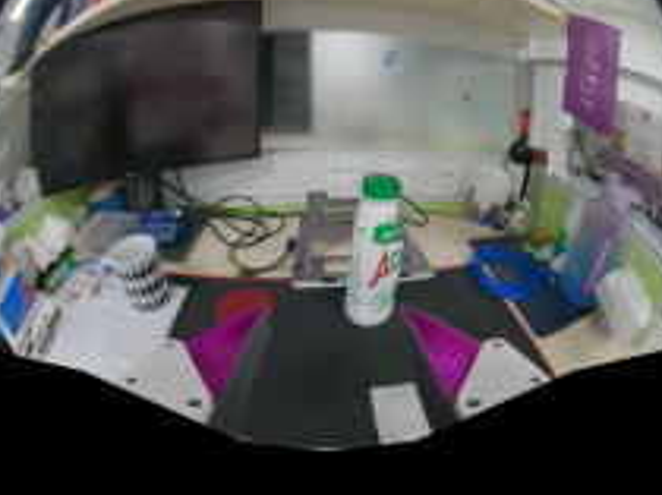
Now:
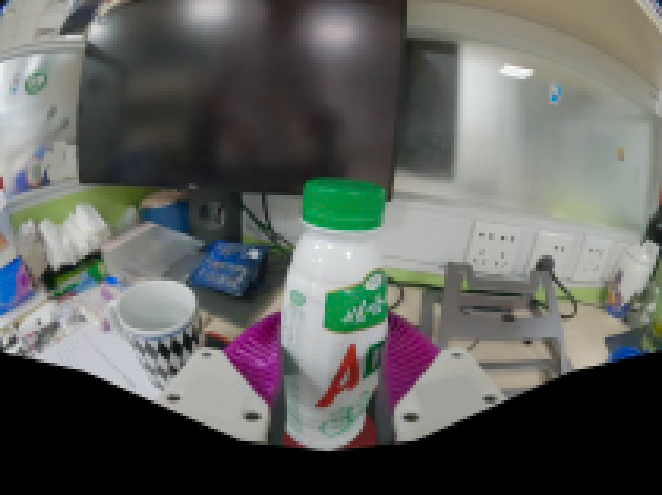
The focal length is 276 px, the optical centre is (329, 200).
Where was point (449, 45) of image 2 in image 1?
[302, 33]
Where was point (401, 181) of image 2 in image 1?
[268, 140]
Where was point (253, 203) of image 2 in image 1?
[170, 177]
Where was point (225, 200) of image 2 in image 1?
[150, 180]
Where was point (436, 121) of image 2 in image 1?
[290, 93]
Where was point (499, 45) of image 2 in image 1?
[340, 27]
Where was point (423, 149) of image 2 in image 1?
[283, 115]
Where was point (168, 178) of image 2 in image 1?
[109, 173]
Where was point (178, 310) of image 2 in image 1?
[141, 256]
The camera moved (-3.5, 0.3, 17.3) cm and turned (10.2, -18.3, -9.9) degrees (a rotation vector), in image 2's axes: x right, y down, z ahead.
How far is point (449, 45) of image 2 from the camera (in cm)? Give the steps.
Same point in image 1: (302, 33)
Lens distortion: too large to triangulate
Depth ~ 34.0 cm
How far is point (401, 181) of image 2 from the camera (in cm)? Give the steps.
Same point in image 1: (268, 140)
Lens distortion: small
Without the rotation = (268, 140) rotated by (-10.2, 18.3, 9.9) degrees = (364, 189)
Disparity in x = 364 - 401 = -37 px
Pixels from centre = 364 - 329 = 35 px
Depth = (focal length * move right - pixels from centre * move ahead) / disparity = (276 * (-3.5) - 35 * 17.3) / (-37) = (-966 - 605.5) / (-37) = -1571.5 / (-37) = 42.5 cm
